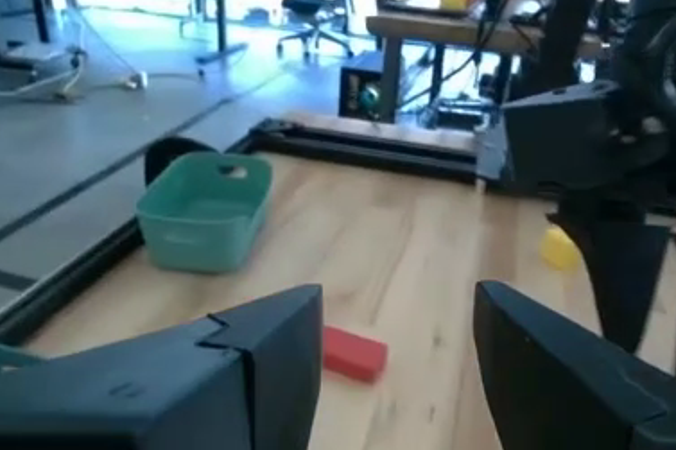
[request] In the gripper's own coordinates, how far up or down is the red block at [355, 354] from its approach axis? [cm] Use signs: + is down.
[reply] 19.2
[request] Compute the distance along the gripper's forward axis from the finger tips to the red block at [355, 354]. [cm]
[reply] 27.0
